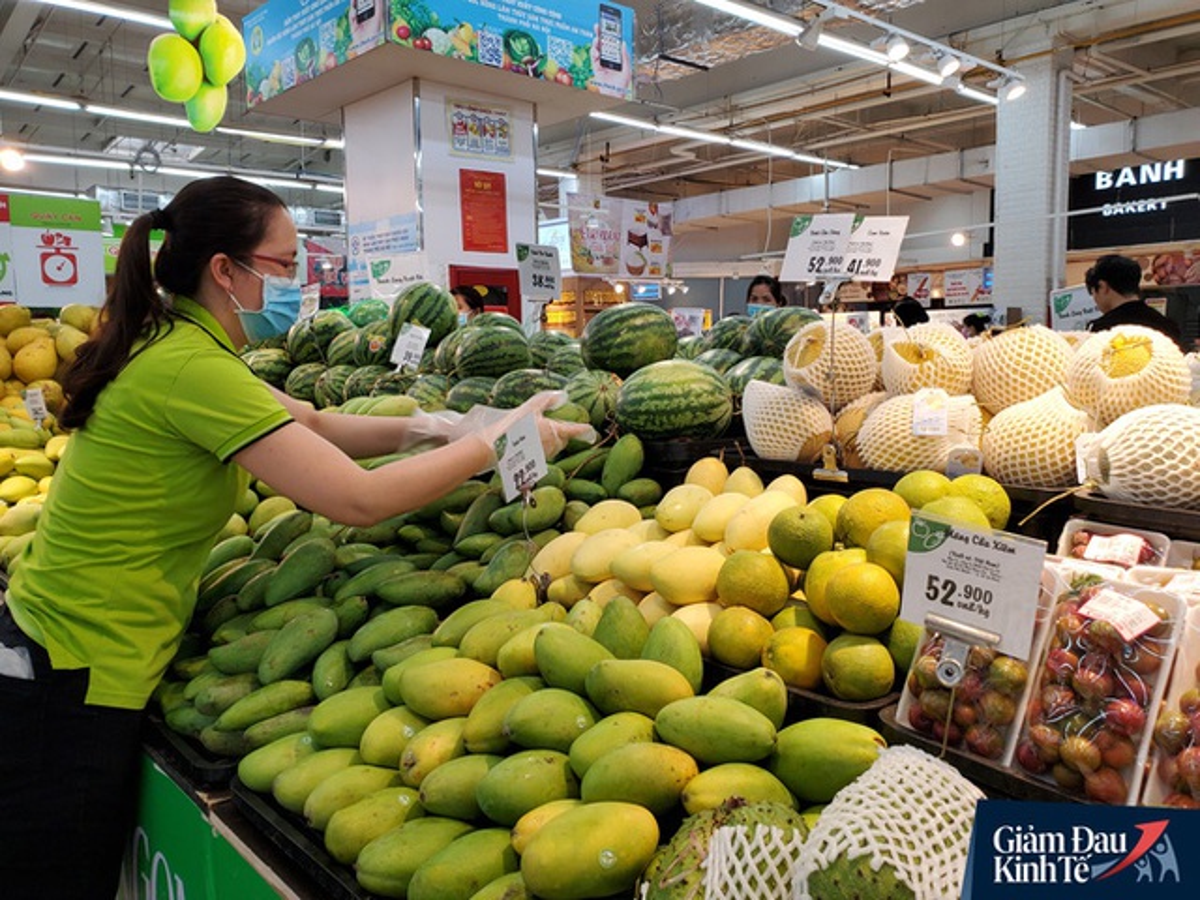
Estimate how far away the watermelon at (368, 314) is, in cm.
411.7
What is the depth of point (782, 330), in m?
2.768
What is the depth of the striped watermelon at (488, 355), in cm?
290.0
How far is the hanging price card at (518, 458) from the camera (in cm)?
181.2
